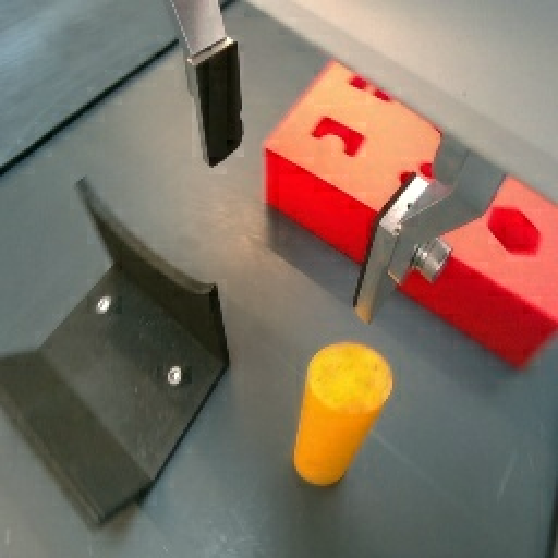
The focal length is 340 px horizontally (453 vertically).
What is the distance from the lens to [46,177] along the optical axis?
33.8 cm

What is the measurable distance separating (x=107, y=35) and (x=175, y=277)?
0.322m

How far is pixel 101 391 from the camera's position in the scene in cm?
23.2

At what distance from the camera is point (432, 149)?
0.278 m

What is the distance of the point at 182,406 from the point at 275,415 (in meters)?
0.063

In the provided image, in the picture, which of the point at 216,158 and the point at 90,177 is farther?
the point at 90,177

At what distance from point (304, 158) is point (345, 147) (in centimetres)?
5.2

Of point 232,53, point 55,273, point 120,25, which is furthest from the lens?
point 120,25

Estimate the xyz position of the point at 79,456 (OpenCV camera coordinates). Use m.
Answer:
(-0.111, 0.077, 0.194)

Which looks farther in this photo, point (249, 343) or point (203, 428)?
point (249, 343)

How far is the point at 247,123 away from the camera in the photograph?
376mm

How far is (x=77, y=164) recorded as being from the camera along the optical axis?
346mm

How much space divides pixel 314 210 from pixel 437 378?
0.442 feet

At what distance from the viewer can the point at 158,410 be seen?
0.226 meters

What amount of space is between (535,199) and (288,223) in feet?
0.628

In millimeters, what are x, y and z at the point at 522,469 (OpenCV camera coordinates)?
(160, 92, 216)

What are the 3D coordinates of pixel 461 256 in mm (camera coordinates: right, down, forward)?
(128, -12, 229)

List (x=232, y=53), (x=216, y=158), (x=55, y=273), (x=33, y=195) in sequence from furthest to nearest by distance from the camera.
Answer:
(x=33, y=195) → (x=55, y=273) → (x=216, y=158) → (x=232, y=53)

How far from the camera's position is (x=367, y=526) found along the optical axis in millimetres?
202

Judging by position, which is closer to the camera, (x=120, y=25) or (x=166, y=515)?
(x=166, y=515)

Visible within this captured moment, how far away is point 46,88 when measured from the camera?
36.4cm

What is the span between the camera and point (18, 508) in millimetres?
206

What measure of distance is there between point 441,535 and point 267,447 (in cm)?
11.1
